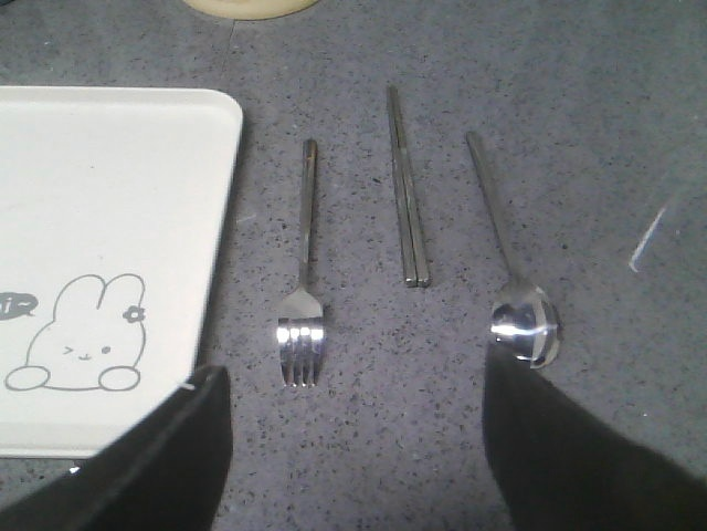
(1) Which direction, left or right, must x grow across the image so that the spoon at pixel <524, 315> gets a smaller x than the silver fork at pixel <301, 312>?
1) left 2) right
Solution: 1
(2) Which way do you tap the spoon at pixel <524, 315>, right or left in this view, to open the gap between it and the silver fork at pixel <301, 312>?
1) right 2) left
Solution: 1
